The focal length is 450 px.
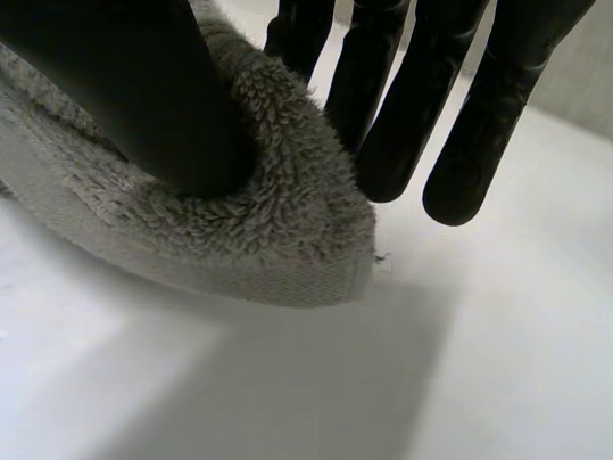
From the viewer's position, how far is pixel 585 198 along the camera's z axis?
34.5cm

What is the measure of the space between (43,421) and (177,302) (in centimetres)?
5.2

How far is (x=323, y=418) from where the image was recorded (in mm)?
136

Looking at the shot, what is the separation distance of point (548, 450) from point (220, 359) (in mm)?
113

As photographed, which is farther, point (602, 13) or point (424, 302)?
point (602, 13)

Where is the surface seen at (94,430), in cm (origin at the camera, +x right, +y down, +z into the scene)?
(-5.3, 5.0, 11.5)

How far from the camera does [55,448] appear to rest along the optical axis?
0.110 meters

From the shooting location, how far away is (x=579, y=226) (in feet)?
0.985

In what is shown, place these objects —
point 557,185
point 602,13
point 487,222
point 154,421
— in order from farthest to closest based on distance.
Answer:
point 602,13
point 557,185
point 487,222
point 154,421

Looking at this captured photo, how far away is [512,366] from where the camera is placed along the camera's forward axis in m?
0.175

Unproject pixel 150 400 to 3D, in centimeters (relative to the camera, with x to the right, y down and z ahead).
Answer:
(-4.3, 4.7, 12.5)

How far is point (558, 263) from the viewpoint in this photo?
0.819 feet

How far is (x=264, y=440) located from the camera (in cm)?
12.6

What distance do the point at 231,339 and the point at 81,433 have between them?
1.95 inches

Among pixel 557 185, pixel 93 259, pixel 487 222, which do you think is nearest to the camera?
pixel 93 259

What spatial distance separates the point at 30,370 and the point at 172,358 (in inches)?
1.46

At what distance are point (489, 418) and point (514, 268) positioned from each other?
0.103 m

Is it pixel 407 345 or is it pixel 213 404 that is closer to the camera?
pixel 213 404

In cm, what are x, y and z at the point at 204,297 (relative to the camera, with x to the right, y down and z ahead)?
(-3.6, 2.4, 15.9)

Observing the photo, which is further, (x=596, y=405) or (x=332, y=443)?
(x=596, y=405)

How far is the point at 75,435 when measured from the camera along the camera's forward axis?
0.113 meters

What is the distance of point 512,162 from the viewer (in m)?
0.364

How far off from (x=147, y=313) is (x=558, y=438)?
0.145 metres
